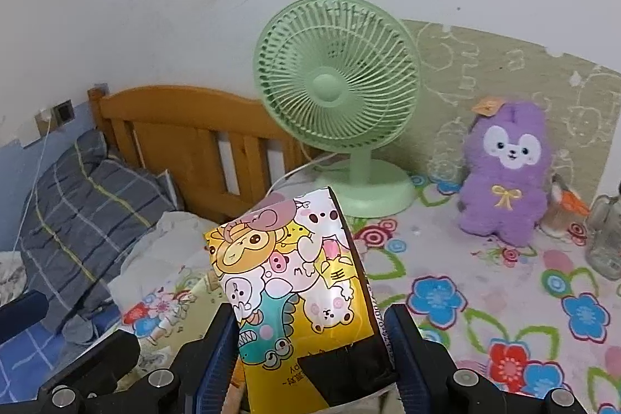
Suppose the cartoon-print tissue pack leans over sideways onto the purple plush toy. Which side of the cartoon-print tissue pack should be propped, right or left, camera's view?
right
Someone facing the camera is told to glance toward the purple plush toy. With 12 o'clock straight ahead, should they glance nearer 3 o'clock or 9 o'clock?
9 o'clock
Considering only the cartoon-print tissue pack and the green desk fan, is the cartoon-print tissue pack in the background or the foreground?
the foreground
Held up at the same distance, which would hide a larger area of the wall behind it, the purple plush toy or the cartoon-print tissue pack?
the purple plush toy
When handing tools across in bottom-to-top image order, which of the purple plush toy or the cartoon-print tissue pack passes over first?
the cartoon-print tissue pack
